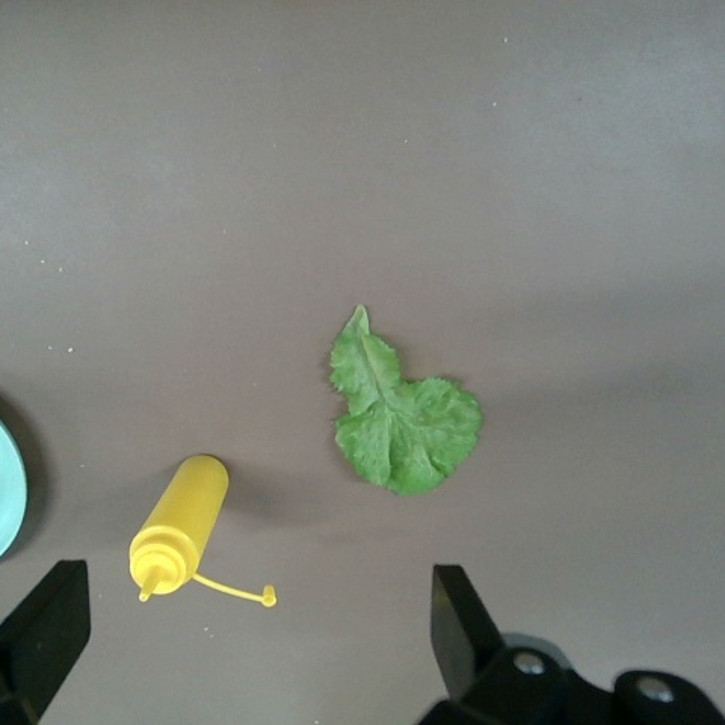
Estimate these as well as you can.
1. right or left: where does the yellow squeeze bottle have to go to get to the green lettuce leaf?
Right
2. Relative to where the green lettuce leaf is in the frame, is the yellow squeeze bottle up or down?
Down
